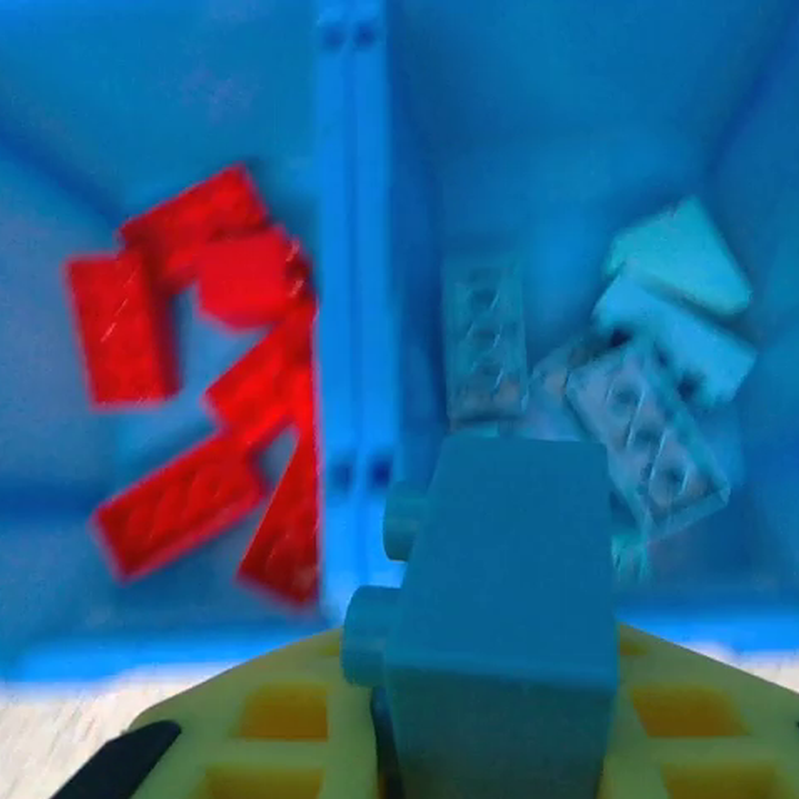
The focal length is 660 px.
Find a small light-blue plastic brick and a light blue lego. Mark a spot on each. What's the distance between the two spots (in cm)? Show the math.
Small light-blue plastic brick: at (676, 251), depth ≈ 26.1 cm
Light blue lego: at (493, 651), depth ≈ 5.4 cm
Gap in the image plane ≈ 11.4 cm
Depth gap = 26.1 − 5.4 = 20.7 cm
Straight-line distance = √(gap in the image plane² + depth gap²) = √(11.4² + 20.7²) = 23.6 cm
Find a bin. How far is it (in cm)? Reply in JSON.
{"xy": [530, 126], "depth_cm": 27.7}
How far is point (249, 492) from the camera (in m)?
0.269
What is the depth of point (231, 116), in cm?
26.5
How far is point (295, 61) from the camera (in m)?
0.238
